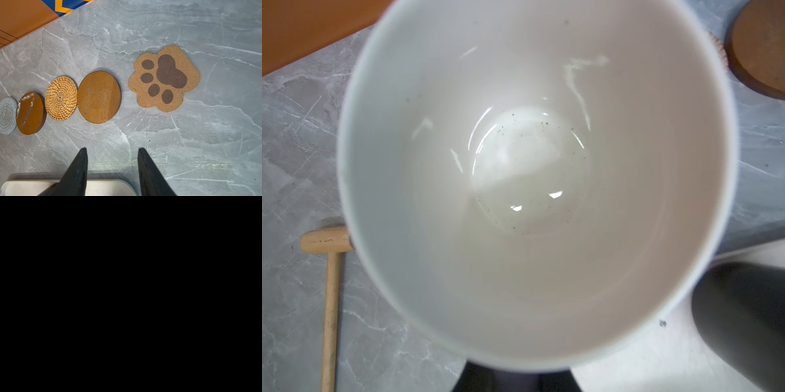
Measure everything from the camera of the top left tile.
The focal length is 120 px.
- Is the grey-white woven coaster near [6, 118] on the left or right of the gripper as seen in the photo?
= left
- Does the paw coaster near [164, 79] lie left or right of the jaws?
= right
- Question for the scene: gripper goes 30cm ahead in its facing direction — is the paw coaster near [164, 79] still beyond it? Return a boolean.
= False
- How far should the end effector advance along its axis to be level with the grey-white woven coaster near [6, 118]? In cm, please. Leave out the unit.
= 23.1
